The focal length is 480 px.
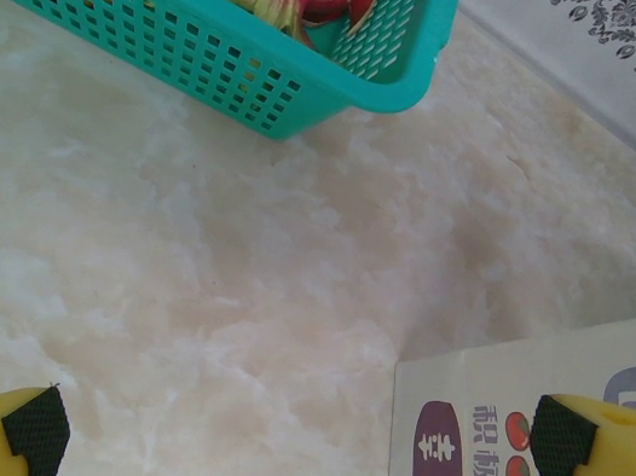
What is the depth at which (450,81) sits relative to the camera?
39.8 cm

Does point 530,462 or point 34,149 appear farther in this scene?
point 34,149

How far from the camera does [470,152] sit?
37.9cm

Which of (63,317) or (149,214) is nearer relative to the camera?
(63,317)

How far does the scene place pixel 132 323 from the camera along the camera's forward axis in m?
0.232

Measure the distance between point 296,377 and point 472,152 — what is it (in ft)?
0.752

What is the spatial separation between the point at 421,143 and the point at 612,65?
0.812ft

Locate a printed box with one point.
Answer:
(521, 430)

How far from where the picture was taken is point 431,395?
252 millimetres

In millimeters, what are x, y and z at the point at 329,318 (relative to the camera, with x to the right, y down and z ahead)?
(7, 47, 279)

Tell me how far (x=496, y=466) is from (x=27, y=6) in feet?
1.088

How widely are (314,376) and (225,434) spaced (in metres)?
0.058

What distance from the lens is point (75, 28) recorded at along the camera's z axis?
0.258 metres

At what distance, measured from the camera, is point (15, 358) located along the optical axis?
0.676 feet

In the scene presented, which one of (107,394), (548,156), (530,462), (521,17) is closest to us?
(530,462)

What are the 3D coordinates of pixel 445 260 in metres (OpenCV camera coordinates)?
(0.087, 0.015, 0.331)

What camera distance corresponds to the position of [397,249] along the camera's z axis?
0.317 m

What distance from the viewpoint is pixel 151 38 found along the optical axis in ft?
0.792
